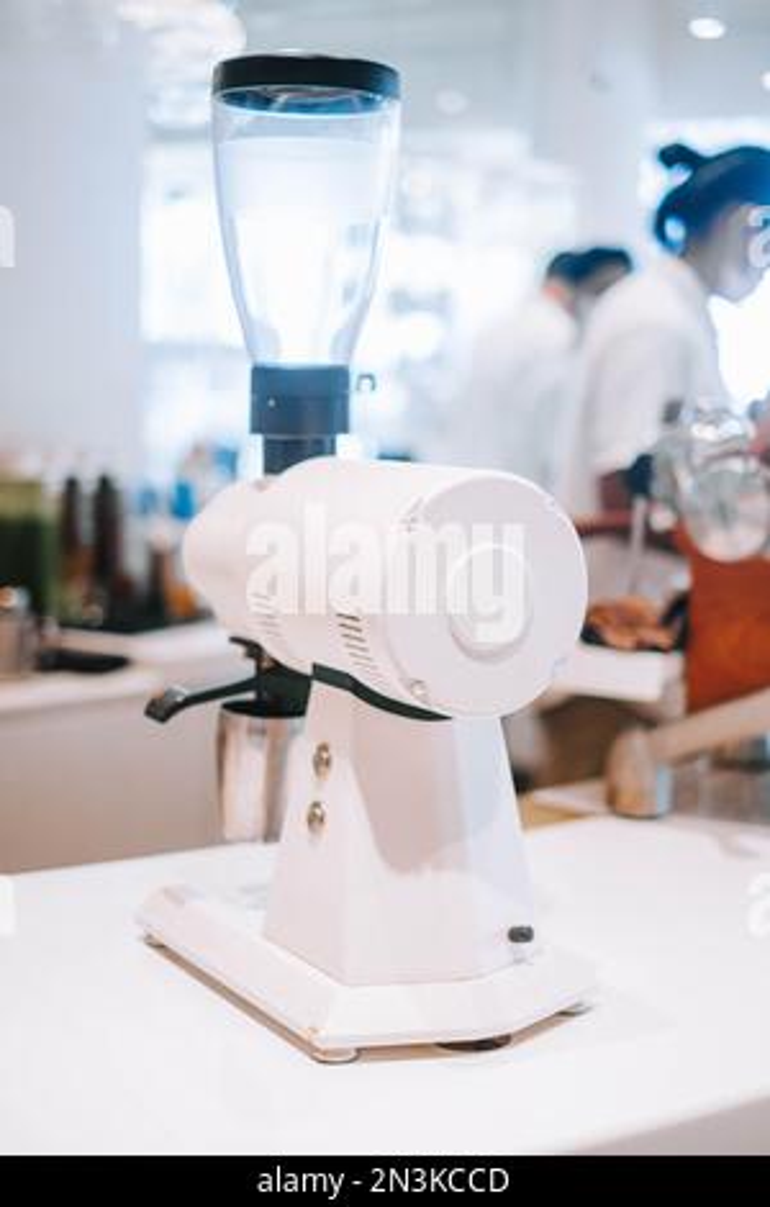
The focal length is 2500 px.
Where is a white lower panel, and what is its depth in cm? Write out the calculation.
Location: (355, 1007)
Endpoints: (145, 930), (586, 1002)
Size in pixels = √((586 - 145)² + (1002 - 930)²) = 447 px
True size ≈ 34.6 cm
Depth = focal length · true size / size in pixels = 2500 · 34.6 / 447 = 193.5 cm
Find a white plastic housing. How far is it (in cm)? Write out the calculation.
Location: (370, 550)
Endpoints: (186, 540), (581, 612)
Size in pixels = √((581 - 186)² + (612 - 540)²) = 402 px
True size ≈ 30.4 cm
Depth = focal length · true size / size in pixels = 2500 · 30.4 / 402 = 189.1 cm
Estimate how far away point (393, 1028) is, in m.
1.890
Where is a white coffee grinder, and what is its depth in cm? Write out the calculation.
Location: (365, 625)
Endpoints: (296, 55), (419, 1041)
Size in pixels = √((419 - 296)² + (1041 - 55)²) = 994 px
True size ≈ 77.3 cm
Depth = focal length · true size / size in pixels = 2500 · 77.3 / 994 = 194.4 cm
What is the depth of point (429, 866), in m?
1.939
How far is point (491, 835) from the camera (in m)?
1.966
